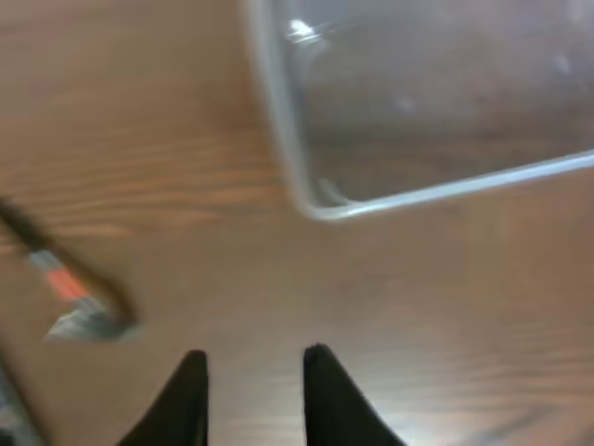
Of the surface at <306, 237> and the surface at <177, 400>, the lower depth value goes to the surface at <177, 400>.
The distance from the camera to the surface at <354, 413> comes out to 6.4 centimeters.
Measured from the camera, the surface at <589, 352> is 29.1 centimeters away.
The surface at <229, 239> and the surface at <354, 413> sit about 27.0 centimeters from each other.
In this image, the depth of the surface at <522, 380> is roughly 29.1 centimeters.
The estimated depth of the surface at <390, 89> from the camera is 33.2 centimeters.
